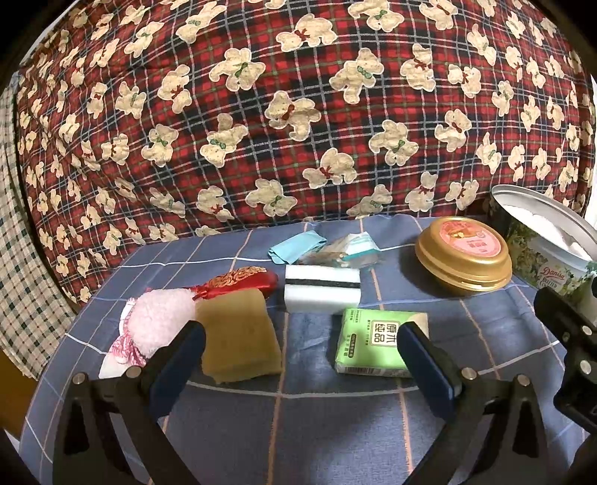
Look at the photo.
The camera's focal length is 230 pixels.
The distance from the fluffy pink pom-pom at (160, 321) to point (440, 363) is 187 millimeters.
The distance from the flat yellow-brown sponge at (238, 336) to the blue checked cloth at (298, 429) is 80 millimeters.
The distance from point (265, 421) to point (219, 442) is 39 millimeters.
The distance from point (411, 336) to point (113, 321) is 340 millimeters.
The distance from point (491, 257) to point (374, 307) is 129 millimeters.
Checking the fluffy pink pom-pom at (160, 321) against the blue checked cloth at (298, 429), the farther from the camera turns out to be the fluffy pink pom-pom.
